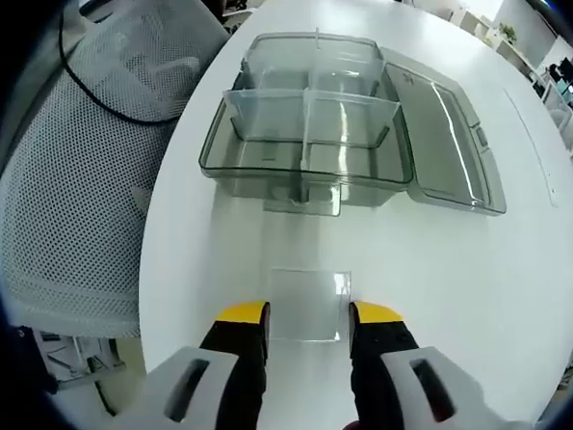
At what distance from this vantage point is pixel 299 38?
0.466 ft

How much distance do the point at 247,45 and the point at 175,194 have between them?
0.751ft

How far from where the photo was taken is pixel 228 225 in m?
0.140

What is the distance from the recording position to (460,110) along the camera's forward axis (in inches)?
5.41

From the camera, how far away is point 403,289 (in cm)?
11.6

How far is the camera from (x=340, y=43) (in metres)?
0.140

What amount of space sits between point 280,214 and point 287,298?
0.056 metres

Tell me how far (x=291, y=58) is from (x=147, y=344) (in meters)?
0.303

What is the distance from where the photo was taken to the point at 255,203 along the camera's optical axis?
143mm

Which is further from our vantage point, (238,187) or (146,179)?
(146,179)

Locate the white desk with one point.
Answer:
[517, 267]

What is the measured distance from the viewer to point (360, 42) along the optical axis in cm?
13.5

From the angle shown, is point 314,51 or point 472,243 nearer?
point 472,243

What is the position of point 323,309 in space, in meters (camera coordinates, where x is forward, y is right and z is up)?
(0.122, 0.023, -0.062)

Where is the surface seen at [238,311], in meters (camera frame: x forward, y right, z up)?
(0.091, -0.024, -0.047)

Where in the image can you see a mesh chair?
(65, 172)

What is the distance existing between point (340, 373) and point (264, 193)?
0.436ft

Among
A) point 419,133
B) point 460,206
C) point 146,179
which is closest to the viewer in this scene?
point 460,206

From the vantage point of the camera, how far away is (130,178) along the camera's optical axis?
0.526 feet
